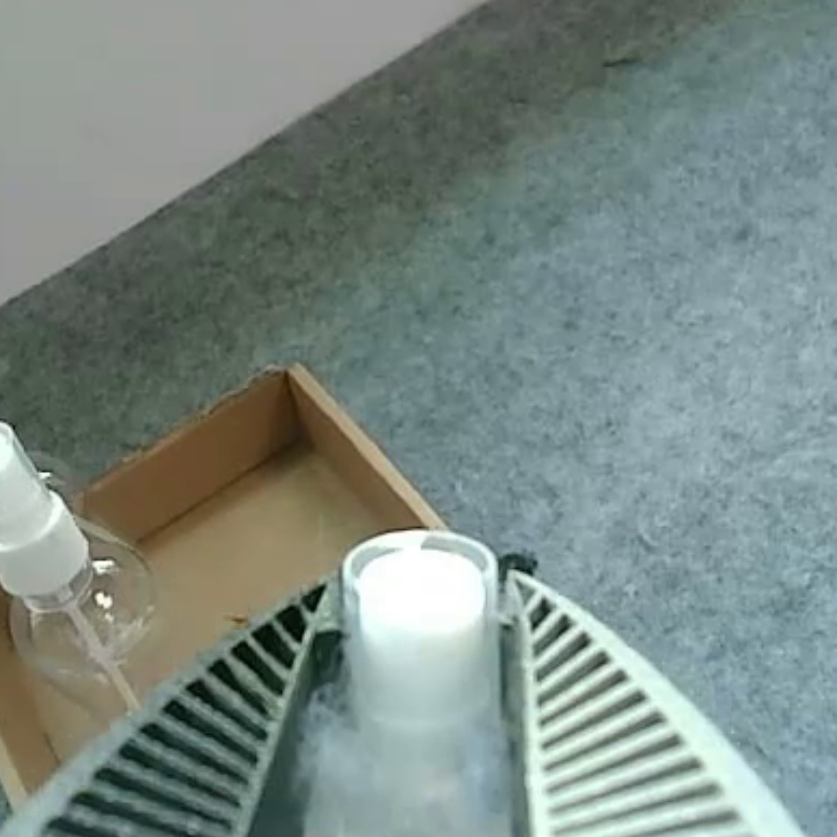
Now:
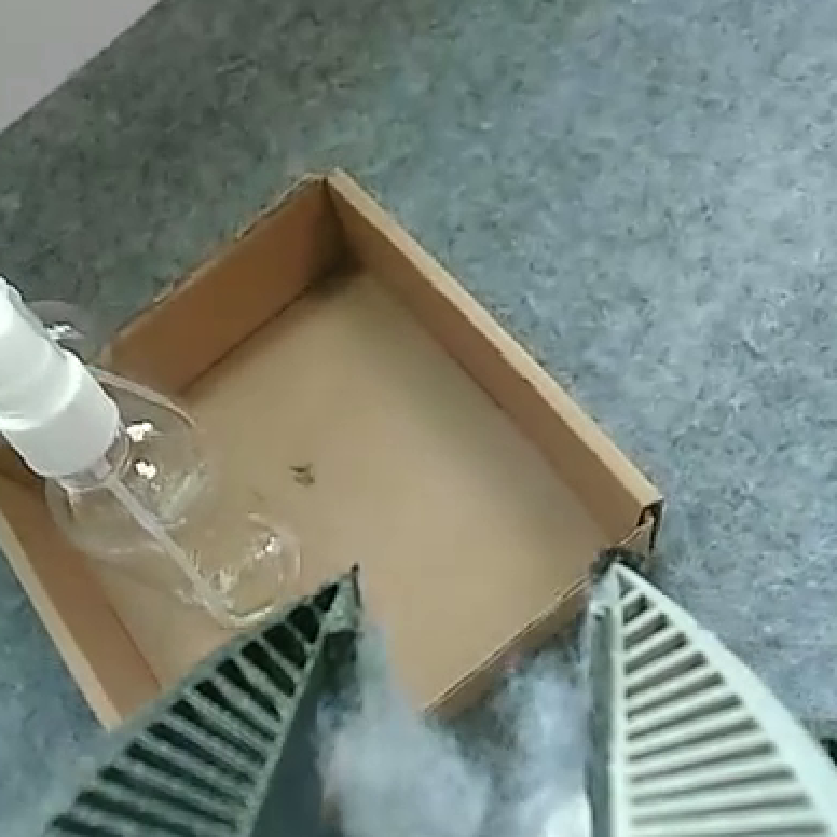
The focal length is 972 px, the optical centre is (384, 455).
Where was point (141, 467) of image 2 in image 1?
[99, 597]
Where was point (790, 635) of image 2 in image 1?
hidden
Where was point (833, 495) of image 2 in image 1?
[711, 674]
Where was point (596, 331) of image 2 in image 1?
[513, 518]
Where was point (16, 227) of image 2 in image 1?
[2, 388]
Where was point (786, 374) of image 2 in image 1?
[674, 566]
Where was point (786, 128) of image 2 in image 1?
[679, 364]
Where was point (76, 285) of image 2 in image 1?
[53, 443]
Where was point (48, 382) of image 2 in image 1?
[33, 514]
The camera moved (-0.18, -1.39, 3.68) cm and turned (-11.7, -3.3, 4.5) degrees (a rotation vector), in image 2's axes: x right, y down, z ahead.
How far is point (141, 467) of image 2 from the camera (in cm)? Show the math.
In image 1: (99, 597)
Lens distortion: small
Corrected for the turn = (99, 597) rotated by (11.7, 3.3, -4.5) degrees = (166, 416)
Disparity in y = 416 − 467 = -51 px
Pixels from centre = 416 − 455 = -39 px
Depth = (focal length × move down − pixels from centre × move ahead) / disparity = (972 × (-1.39) − (-39) × 3.68) / (-51) = (-1351.08 − (-143.52)) / (-51) = -1207.56 / (-51) = 23.7 cm
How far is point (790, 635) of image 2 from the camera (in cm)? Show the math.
In image 1: hidden, so can't triangulate
Depth ≈ 26.6 cm
